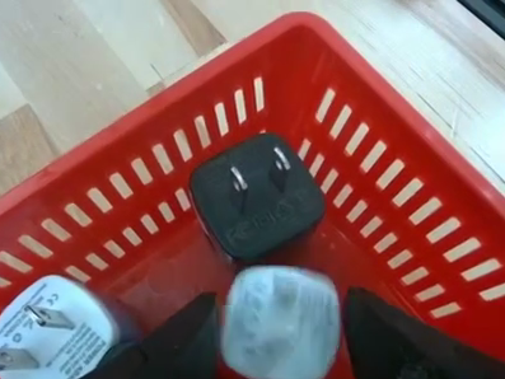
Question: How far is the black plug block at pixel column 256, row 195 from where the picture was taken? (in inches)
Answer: 4.6 inches

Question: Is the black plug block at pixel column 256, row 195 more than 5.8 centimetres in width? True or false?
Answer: false

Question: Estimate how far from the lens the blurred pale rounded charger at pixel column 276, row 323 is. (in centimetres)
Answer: 9.9 centimetres

